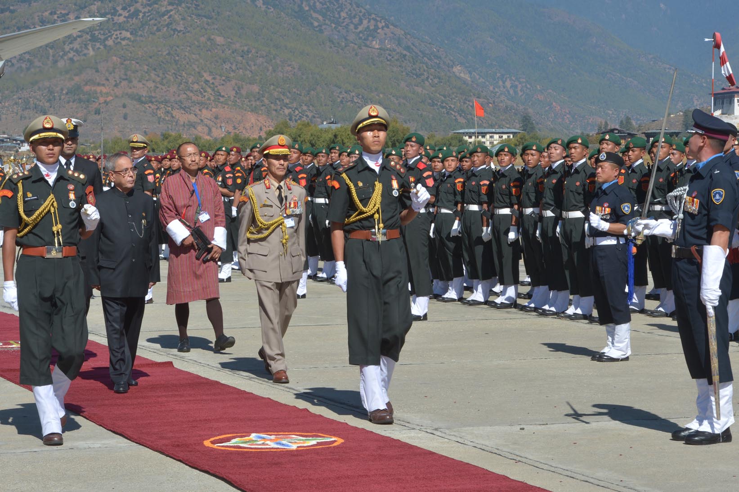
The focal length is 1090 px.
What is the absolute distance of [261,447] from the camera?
697cm

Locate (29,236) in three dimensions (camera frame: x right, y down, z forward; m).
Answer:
(-2.34, -0.07, 7.50)

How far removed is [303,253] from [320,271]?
10966 millimetres

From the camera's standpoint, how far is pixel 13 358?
1062 cm

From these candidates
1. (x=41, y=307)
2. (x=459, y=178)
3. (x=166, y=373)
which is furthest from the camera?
(x=459, y=178)

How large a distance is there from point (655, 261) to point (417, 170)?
3.91 metres

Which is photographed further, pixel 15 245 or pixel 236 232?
pixel 236 232

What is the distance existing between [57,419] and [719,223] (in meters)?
4.54

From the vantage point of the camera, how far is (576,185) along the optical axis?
13164 mm

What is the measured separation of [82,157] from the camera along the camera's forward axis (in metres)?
10.4

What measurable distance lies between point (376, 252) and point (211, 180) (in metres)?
3.70

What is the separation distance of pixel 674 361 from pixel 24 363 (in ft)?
19.9

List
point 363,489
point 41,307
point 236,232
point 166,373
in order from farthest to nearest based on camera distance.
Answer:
point 236,232, point 166,373, point 41,307, point 363,489

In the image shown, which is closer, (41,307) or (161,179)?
(41,307)

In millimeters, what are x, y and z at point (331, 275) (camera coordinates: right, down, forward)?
(-685, 524, 19562)

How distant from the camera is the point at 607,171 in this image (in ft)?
35.7

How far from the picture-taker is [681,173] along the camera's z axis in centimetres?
1398

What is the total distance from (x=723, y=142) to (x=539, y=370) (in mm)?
3313

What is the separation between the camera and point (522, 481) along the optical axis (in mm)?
6176

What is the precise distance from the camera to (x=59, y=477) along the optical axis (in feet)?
20.8

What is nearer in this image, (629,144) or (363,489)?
(363,489)

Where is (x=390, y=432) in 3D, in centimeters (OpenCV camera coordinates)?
(14, 129, 755)

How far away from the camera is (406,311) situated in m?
8.19
